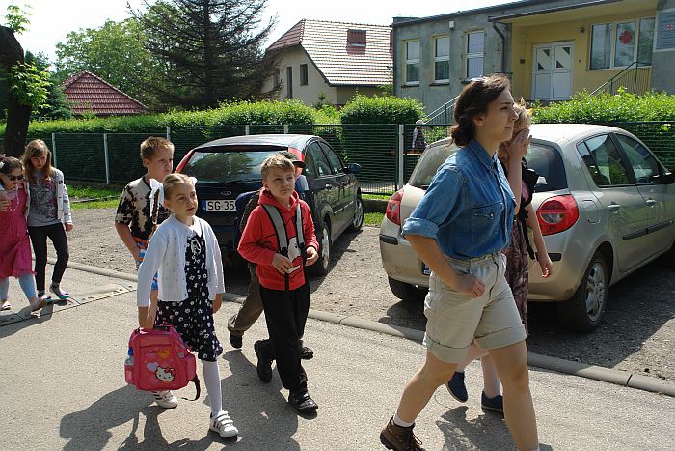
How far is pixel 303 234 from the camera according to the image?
421cm

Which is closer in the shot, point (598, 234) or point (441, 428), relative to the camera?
point (441, 428)

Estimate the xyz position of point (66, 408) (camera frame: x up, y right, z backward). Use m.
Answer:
(-1.21, -1.79, -4.21)

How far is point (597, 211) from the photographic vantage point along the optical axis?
5.25 m

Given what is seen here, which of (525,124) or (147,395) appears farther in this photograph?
(147,395)

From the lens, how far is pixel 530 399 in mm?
3152

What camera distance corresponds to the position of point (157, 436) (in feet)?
12.5

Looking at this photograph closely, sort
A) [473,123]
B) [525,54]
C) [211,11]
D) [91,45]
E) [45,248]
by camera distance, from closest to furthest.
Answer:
1. [473,123]
2. [45,248]
3. [525,54]
4. [211,11]
5. [91,45]

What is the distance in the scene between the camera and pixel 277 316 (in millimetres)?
4066

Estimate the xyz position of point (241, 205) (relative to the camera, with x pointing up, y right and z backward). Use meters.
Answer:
(0.16, -0.76, -5.08)

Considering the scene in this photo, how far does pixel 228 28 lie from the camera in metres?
33.1

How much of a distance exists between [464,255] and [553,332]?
9.37ft

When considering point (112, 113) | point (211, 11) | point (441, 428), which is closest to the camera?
point (441, 428)

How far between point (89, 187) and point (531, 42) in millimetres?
16636

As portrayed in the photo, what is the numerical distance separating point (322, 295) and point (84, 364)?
8.74 feet

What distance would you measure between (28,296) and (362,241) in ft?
15.8

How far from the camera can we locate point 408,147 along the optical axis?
12930 mm

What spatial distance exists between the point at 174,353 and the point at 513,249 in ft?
6.79

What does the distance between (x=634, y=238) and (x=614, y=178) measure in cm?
58

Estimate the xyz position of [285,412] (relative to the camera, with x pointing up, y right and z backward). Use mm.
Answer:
(-1204, -332, -4102)

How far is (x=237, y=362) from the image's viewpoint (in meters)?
5.02

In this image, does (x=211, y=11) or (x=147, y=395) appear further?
(x=211, y=11)

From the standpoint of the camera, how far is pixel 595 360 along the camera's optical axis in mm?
4781
